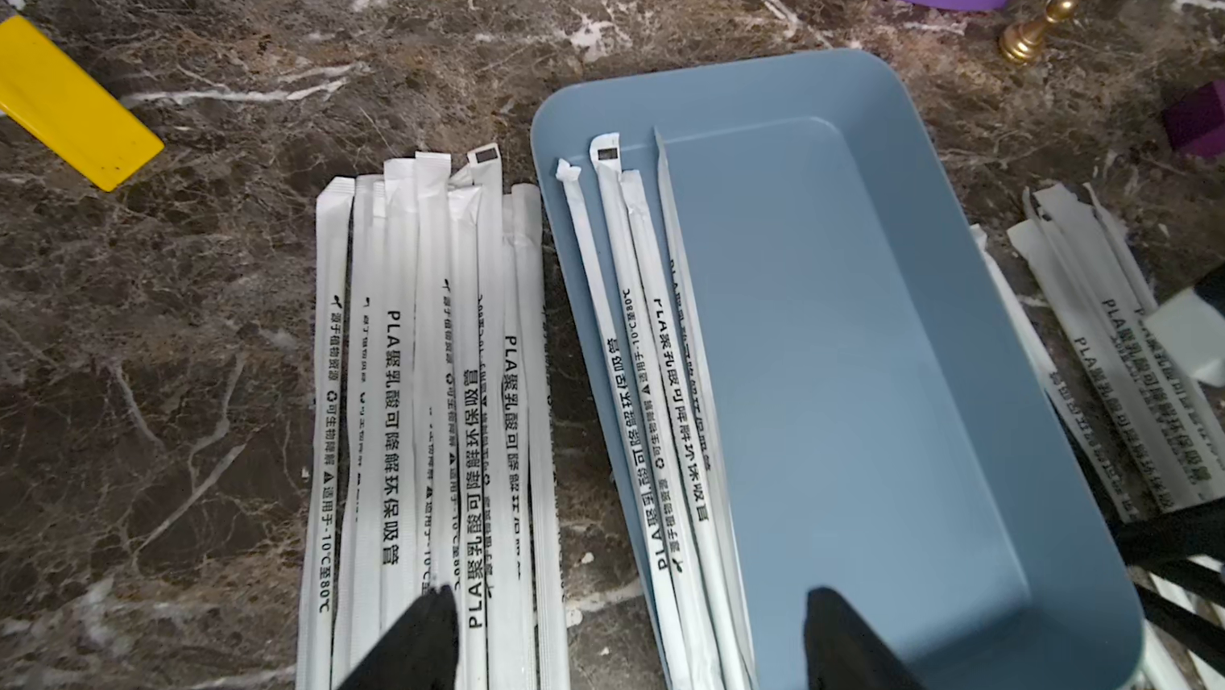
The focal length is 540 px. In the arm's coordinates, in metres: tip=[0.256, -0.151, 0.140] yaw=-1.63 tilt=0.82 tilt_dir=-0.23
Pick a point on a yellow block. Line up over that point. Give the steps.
Yellow block: at (11, 63)
Spot straight below the gripper: (560, 556)
Error right in the picture ≈ -0.214 m
Error up in the picture ≈ 0.166 m
Picture right, in the arm's axes = (cos(yaw), sin(yaw)) = (cos(-1.63), sin(-1.63)) = (-0.059, -0.998)
Picture up, in the arm's axes = (-sin(yaw), cos(yaw)) = (0.998, -0.059)
Move = error right · picture right + error up · picture up = -0.214 · (-0.059, -0.998) + 0.166 · (0.998, -0.059) = (0.178, 0.204) m
New position = tip + move = (0.256, -0.151) + (0.178, 0.204) = (0.434, 0.053) m
Length of the move = √(0.178² + 0.204²) = 0.271 m
Lined up already (within 0.02 m)? 0.271 ≥ 0.02, so no
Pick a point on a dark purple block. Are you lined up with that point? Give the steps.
Dark purple block: at (1214, 120)
Spot straight below the gripper: (560, 556)
Error right in the picture ≈ 0.381 m
Error up in the picture ≈ 0.219 m
Picture right, in the arm's axes = (cos(yaw), sin(yaw)) = (cos(-1.63), sin(-1.63)) = (-0.059, -0.998)
Picture up, in the arm's axes = (-sin(yaw), cos(yaw)) = (0.998, -0.059)
Move = error right · picture right + error up · picture up = 0.381 · (-0.059, -0.998) + 0.219 · (0.998, -0.059) = (0.196, -0.393) m
New position = tip + move = (0.256, -0.151) + (0.196, -0.393) = (0.452, -0.544) m
Length of the move = √(0.196² + (-0.393)²) = 0.439 m
Lined up (within 0.02 m)? 0.439 ≥ 0.02, so no
